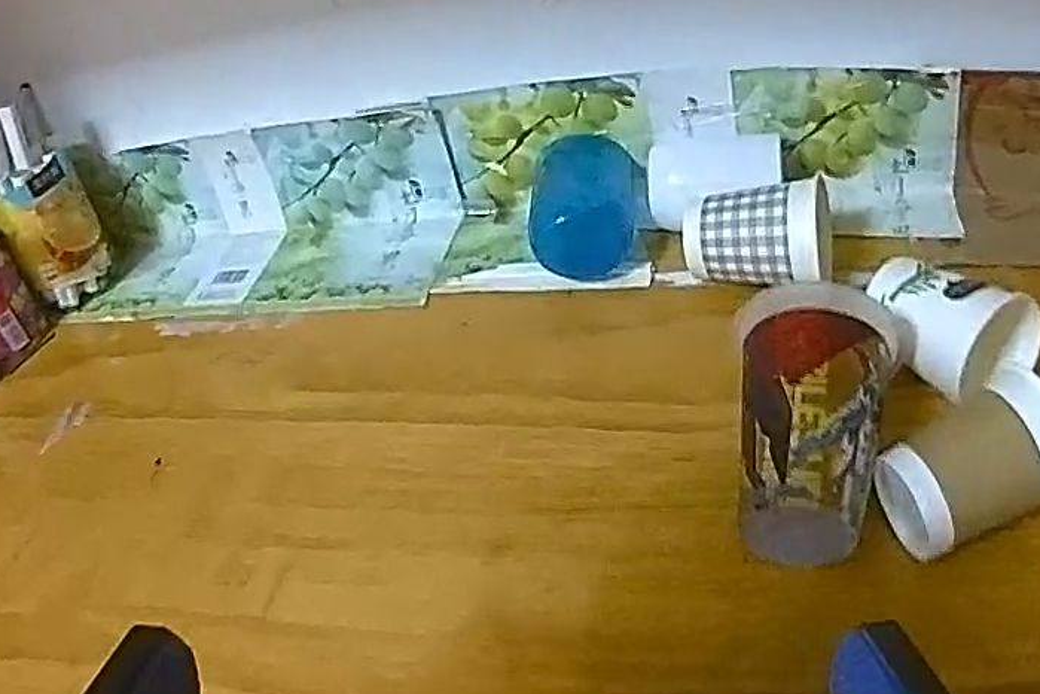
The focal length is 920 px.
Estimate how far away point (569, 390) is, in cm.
53.0
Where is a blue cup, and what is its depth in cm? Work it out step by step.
Position in the image: (591, 183)
Edge pixels: (531, 193), (643, 221)
Apparent size = √((643 - 531)² + (221 - 193)²) = 115 px
Real size ≈ 7.7 cm
Distance from the camera = focal length · real size / apparent size = 920 · 7.7 / 115 = 61.6 cm
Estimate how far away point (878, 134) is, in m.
0.57
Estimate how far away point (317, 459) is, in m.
0.53
